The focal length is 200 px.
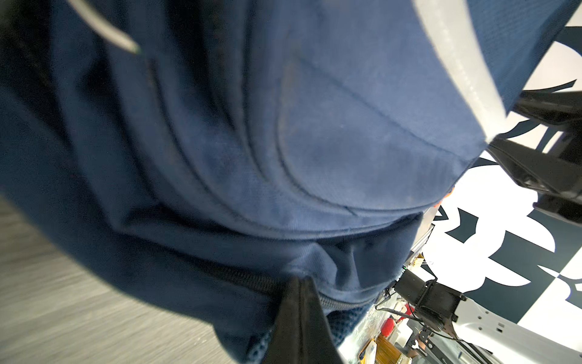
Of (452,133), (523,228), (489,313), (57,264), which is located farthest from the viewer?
(523,228)

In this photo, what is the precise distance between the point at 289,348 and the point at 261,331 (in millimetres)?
33

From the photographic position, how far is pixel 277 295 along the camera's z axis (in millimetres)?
85

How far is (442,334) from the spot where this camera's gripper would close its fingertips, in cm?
54.9

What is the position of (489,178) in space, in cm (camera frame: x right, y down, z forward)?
(59.2, 0.7, 62.1)

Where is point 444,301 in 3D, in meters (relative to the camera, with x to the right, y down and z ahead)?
(0.324, 0.255, 0.443)

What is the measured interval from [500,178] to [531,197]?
7.8cm

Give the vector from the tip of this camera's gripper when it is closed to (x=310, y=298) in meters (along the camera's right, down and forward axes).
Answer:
(0.006, -0.008, -0.017)

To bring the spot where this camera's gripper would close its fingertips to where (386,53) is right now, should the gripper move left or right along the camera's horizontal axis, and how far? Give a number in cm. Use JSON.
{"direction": "right", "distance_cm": 2.5}

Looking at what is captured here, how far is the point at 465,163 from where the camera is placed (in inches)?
4.72

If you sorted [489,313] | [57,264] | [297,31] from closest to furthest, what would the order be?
[297,31]
[57,264]
[489,313]

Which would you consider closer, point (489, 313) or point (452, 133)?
point (452, 133)

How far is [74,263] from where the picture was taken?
72mm

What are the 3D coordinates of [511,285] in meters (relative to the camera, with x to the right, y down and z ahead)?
(0.647, 0.309, 0.609)

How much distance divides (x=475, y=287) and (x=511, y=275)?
0.109 metres

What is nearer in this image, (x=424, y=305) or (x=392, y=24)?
(x=392, y=24)

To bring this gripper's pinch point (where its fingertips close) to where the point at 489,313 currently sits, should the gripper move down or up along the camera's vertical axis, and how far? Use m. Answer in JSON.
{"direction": "down", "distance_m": 0.195}

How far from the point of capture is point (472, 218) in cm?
66.2

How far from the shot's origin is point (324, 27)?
0.150 feet

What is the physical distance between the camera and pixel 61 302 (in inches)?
2.91

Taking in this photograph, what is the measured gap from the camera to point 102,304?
0.083 m

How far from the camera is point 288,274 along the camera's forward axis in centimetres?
8.8

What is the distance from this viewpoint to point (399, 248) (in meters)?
0.123

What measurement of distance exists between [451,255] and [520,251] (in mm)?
172

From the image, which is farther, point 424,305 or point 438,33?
point 424,305

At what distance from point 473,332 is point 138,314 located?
54.6 centimetres
